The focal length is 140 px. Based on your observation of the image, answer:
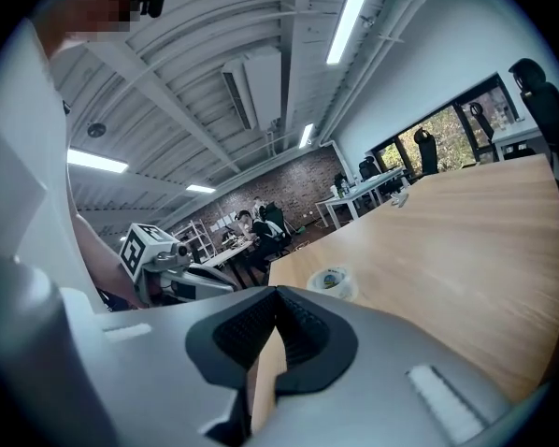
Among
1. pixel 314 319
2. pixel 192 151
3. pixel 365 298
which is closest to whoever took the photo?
pixel 314 319

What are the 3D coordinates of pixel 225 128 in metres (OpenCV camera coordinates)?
(-1.021, -1.809, 2.276)

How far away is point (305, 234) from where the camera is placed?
3733mm

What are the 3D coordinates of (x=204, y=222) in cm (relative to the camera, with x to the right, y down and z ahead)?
(-235.4, -3.3, 410.3)

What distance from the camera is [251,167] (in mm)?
4054

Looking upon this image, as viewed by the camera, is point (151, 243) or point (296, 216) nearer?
point (151, 243)

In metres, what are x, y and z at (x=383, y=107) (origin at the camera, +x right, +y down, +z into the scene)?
(2.042, -2.232, 1.883)

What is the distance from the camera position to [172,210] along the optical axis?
399.7cm

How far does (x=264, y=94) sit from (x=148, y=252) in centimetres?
236.0

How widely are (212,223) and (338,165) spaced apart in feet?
14.32

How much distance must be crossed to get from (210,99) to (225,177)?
106.36 inches

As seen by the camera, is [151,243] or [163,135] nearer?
[151,243]

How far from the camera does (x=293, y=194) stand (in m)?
4.18

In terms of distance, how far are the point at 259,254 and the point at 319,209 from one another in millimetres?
2005

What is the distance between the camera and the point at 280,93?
1.69 metres

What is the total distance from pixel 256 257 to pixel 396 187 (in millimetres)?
2780

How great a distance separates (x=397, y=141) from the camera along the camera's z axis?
218.0 cm

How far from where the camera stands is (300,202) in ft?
13.76

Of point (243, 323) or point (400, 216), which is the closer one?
point (243, 323)

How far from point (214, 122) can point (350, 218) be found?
3404mm

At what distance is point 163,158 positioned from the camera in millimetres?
2086

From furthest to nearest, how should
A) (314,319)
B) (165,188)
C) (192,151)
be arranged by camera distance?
(165,188) → (192,151) → (314,319)

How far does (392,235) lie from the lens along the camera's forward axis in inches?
15.69
